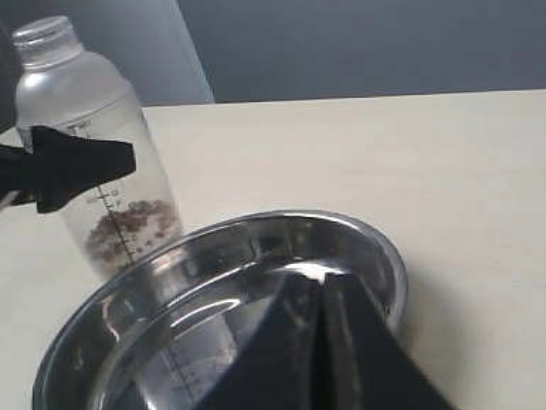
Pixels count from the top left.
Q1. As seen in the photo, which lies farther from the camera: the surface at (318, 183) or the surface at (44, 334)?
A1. surface at (318, 183)

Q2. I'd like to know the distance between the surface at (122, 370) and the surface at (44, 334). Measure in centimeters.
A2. 10.4

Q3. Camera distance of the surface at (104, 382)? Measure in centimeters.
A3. 37.1

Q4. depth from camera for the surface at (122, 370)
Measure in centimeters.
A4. 38.0

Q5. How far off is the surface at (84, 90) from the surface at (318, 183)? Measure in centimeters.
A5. 20.1

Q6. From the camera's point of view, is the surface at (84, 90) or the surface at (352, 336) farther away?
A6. surface at (84, 90)

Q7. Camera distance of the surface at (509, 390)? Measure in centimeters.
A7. 31.6

